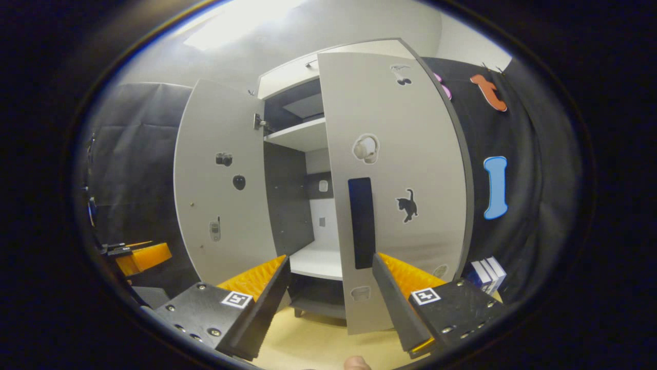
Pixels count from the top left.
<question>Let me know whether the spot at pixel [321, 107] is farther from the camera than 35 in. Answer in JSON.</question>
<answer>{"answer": false}</answer>
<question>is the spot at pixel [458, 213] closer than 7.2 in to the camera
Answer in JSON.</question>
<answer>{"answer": false}</answer>
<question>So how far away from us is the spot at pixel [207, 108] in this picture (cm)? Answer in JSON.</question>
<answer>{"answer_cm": 27.4}</answer>
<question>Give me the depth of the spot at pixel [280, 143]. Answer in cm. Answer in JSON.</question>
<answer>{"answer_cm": 53.4}</answer>
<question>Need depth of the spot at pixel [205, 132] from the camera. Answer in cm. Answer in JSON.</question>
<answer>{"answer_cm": 28.2}</answer>
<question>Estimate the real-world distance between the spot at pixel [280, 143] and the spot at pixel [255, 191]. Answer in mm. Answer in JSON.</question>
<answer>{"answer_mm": 220}</answer>
